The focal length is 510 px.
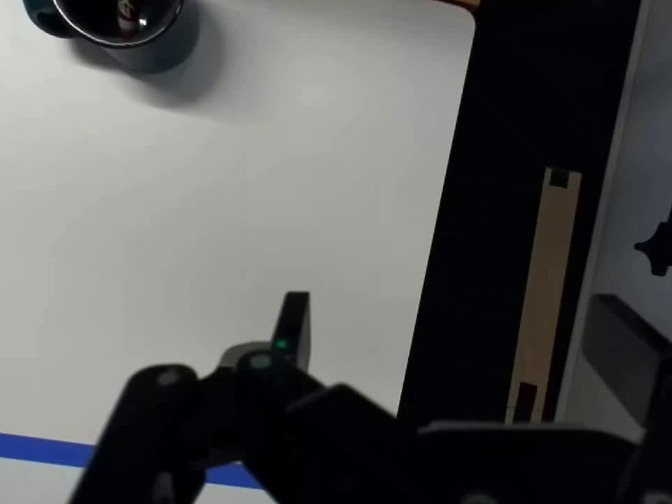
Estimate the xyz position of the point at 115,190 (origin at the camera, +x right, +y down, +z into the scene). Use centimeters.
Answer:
(-21.1, -5.9, 49.9)

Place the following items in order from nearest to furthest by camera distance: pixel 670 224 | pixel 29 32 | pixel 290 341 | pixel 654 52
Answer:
pixel 290 341, pixel 670 224, pixel 29 32, pixel 654 52

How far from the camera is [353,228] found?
1.712 ft

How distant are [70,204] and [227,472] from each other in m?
0.308

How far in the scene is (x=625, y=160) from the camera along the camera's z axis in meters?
1.337

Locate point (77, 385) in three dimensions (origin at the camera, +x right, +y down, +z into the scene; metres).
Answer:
(-0.252, 0.130, 0.509)

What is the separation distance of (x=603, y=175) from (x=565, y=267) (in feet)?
0.929

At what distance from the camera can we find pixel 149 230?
504 millimetres

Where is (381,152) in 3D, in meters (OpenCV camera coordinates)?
(0.046, -0.100, 0.519)

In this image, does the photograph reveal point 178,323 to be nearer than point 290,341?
No

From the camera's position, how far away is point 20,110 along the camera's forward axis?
0.486m

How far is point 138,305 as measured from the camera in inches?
20.02

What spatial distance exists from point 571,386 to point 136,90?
4.264ft

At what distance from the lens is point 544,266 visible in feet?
4.599

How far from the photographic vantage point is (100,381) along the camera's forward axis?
511mm

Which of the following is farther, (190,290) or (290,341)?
(190,290)

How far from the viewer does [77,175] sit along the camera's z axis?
495 millimetres

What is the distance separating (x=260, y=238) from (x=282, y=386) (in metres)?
0.415

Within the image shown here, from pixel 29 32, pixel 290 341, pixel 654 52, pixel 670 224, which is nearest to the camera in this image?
pixel 290 341

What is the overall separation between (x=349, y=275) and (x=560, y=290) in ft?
3.537

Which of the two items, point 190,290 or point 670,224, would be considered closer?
point 670,224

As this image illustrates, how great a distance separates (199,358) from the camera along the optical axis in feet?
1.697

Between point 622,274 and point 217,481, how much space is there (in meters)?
1.107
